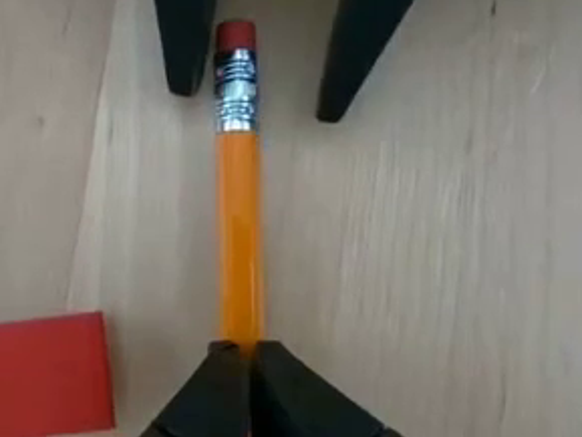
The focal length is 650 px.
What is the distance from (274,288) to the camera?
108mm

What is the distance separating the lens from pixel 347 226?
0.110 m

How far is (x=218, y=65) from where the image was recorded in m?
0.109

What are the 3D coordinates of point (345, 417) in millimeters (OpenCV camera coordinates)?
(6, 24, 78)

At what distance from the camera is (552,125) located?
0.386ft

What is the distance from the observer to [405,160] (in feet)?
0.371

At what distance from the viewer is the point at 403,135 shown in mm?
113

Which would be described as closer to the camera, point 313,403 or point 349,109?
point 313,403

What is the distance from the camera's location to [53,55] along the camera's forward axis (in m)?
0.106

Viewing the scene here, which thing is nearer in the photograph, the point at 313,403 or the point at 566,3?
the point at 313,403

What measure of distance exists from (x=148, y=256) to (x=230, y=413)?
0.037 metres

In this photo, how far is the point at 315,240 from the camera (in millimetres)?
109

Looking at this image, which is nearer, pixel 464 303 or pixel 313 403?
pixel 313 403

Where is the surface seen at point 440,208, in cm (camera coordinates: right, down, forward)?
(2.4, -0.1, 11.3)

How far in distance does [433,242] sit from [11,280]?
0.070 meters

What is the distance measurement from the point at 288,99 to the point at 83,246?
42 mm

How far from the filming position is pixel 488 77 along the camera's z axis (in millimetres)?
117

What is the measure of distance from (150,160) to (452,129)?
0.165 feet

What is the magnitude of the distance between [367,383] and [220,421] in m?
0.040

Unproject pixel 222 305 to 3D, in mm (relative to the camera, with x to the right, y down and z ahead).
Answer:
(-11, 14, 106)
